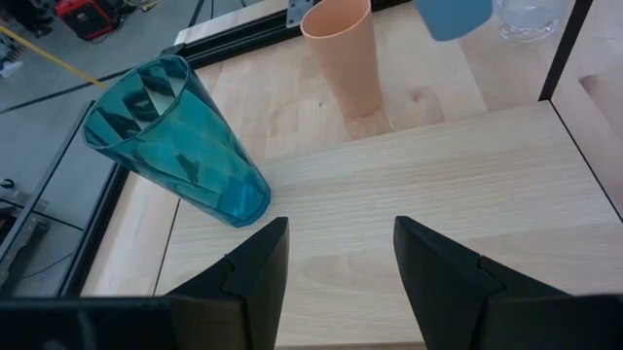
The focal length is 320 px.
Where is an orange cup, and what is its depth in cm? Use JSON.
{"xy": [351, 44], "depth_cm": 32.1}
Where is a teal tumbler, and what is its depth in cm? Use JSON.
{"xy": [157, 127], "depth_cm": 19.9}
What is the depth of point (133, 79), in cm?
24.9
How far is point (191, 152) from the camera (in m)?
0.228
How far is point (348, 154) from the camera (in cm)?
33.3
